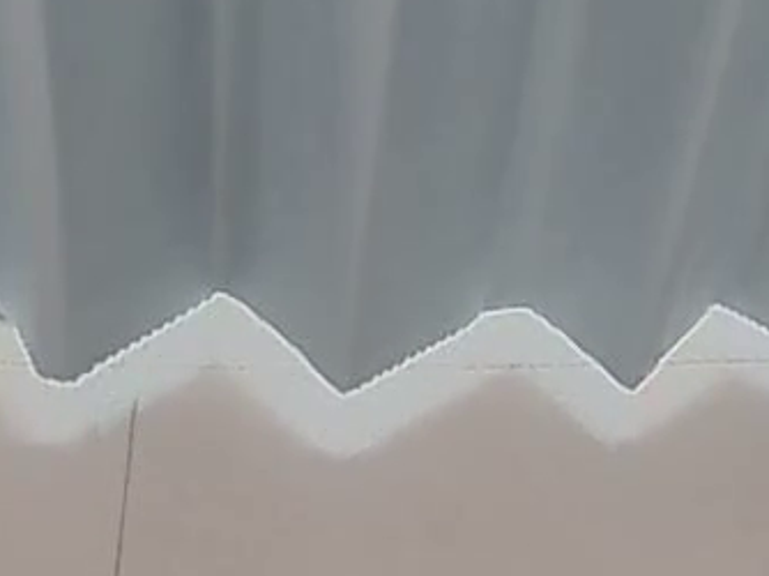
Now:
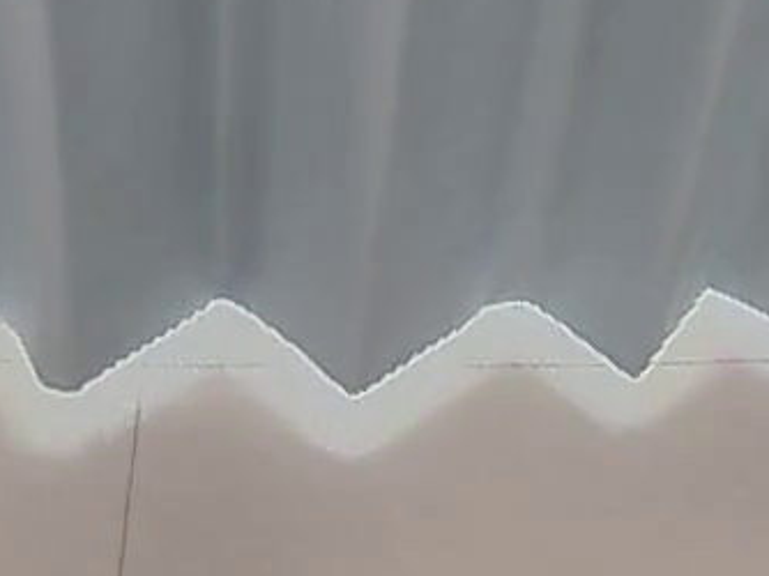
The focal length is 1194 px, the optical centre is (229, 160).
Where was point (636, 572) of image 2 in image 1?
[635, 572]
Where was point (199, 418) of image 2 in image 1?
[194, 411]
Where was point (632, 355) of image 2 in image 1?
[630, 367]
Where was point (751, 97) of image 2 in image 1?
[751, 98]
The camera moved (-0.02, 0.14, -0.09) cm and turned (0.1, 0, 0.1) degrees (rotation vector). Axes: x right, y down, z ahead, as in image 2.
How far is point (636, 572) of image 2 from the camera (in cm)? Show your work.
Same point in image 1: (635, 572)
Lens distortion: too large to triangulate
Depth by eye ≈ 68.0 cm
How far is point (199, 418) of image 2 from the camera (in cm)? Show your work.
Same point in image 1: (194, 411)
Lens distortion: small
With the camera's turn undone = (194, 411) rotated by (-0.1, 0, -0.1) degrees = (194, 413)
Disparity in x = 194 - 199 = -5 px, too small to triangulate
Depth by eye ≈ 81.1 cm
